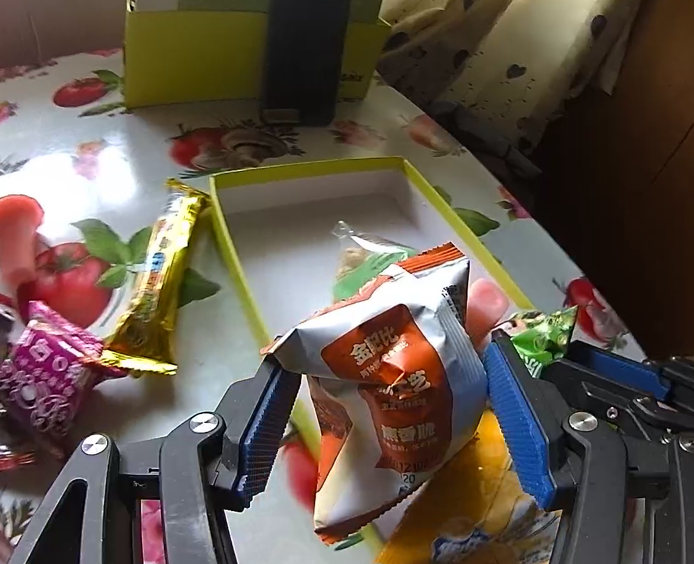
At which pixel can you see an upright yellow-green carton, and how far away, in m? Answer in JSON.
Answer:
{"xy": [188, 54], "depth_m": 0.286}

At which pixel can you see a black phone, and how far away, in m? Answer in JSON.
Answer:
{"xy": [306, 41], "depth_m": 0.301}

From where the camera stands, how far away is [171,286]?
0.19 metres

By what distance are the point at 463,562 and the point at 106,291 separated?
21.8 centimetres

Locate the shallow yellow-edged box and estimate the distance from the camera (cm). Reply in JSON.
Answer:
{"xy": [309, 167], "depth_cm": 25.5}

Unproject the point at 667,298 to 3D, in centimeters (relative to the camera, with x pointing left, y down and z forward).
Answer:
(-74.5, 6.0, 69.4)

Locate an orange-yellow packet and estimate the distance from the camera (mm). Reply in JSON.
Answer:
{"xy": [475, 533], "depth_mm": 114}

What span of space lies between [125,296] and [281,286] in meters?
0.09

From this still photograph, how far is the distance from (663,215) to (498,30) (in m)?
0.55

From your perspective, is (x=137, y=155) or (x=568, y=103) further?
(x=568, y=103)

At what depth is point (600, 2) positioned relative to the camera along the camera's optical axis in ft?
1.72

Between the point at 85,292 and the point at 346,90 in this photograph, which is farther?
the point at 346,90

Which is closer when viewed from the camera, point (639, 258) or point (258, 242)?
point (258, 242)

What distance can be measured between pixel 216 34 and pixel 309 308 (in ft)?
0.84

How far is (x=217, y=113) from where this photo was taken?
0.33m

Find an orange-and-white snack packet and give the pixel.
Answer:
[392,392]

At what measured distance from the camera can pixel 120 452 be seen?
0.07 meters

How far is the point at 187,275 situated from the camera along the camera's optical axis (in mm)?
215

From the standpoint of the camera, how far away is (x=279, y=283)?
22.7 cm

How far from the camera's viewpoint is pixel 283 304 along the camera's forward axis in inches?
8.67

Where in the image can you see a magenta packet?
(48, 379)

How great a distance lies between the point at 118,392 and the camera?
0.536ft

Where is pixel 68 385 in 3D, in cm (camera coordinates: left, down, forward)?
(11.8, 4.6, 13.1)
